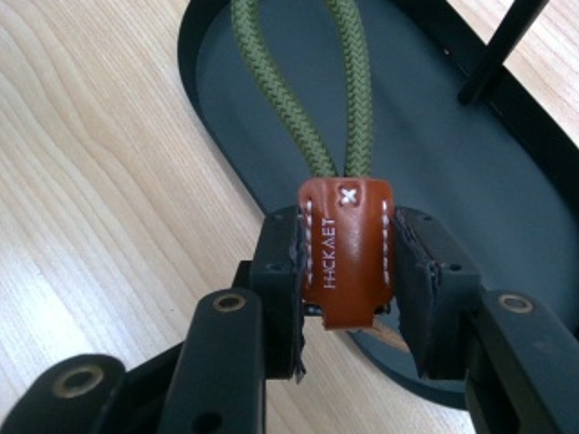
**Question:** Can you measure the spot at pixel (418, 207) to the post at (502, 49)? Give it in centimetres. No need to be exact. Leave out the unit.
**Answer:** 9

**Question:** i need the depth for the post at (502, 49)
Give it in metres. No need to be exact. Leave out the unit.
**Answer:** 0.19

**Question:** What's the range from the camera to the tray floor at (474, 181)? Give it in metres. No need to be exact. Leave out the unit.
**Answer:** 0.22

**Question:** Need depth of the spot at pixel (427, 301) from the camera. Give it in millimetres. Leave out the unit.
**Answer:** 75

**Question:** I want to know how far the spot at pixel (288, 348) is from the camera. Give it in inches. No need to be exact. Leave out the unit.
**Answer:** 3

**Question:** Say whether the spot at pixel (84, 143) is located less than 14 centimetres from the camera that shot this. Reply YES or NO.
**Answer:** NO.

